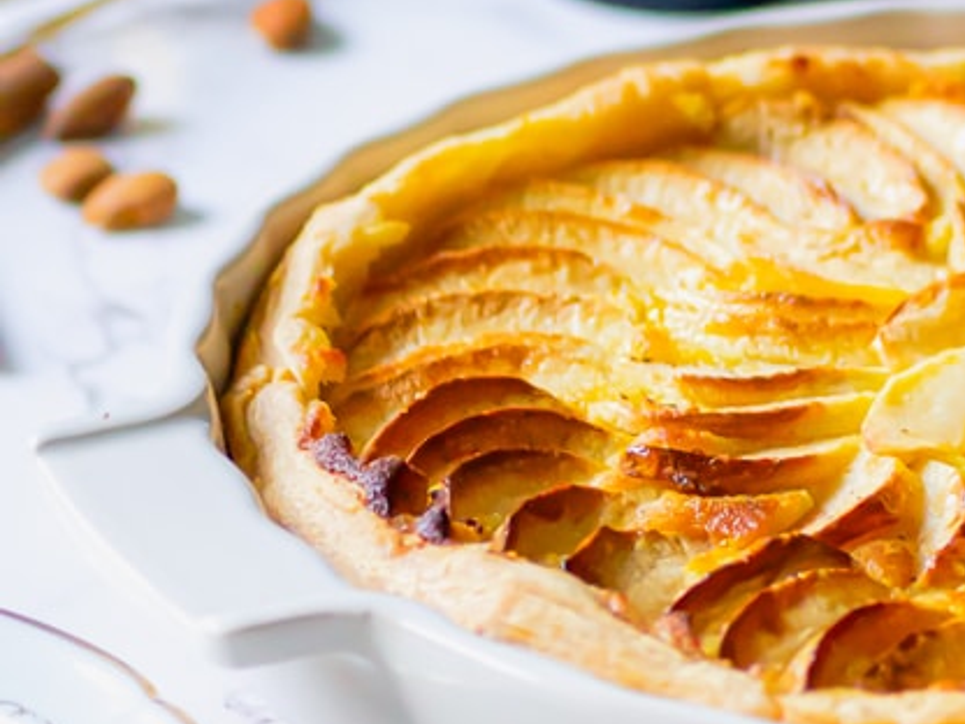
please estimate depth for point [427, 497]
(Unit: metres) 0.713
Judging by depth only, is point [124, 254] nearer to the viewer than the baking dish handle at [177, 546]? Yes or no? No
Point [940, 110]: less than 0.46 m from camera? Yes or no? No
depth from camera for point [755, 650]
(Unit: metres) 0.664
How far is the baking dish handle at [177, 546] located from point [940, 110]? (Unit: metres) 0.263
